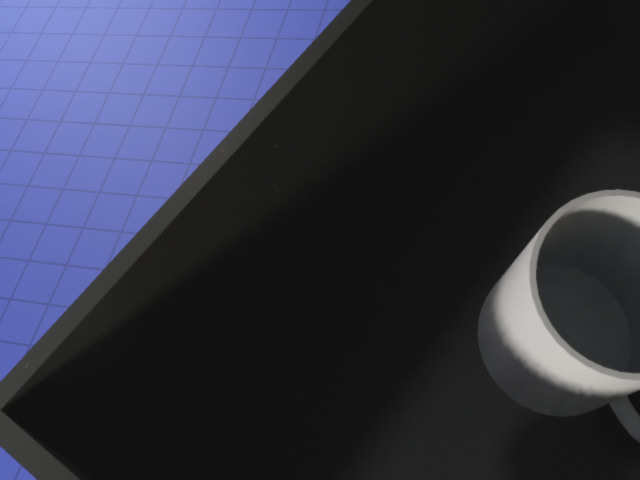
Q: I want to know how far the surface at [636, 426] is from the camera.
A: 18.0 in
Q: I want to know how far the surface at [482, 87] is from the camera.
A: 26.2 in
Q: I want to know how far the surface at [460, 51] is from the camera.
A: 24.2 in
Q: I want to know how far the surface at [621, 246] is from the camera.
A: 18.3 in
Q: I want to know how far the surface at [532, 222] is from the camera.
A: 25.9 in
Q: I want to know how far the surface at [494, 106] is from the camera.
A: 27.4 in
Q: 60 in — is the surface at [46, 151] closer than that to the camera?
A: yes
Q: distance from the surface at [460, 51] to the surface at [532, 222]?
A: 5.4 in
